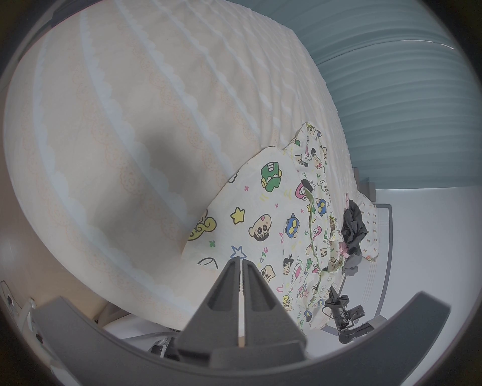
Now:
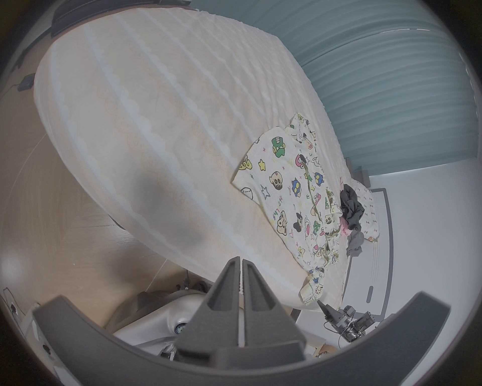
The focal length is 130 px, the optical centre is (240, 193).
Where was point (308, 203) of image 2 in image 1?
[304, 241]
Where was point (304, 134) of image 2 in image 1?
[313, 150]
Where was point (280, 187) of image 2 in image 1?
[266, 236]
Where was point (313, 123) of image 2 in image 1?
[325, 134]
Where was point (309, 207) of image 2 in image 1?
[304, 245]
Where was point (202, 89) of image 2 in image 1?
[151, 101]
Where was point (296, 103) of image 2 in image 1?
[307, 109]
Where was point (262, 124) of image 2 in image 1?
[252, 147]
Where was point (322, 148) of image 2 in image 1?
[332, 164]
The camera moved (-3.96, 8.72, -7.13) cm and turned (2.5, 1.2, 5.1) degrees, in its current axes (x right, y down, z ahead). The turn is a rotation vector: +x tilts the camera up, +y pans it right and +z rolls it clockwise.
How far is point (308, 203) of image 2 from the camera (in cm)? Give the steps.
Match in image 1: (304, 241)
Lens distortion: too large to triangulate
Estimated depth ≈ 35.0 cm
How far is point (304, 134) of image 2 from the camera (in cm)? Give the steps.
Match in image 1: (313, 150)
Lens distortion: too large to triangulate
Estimated depth ≈ 41.6 cm
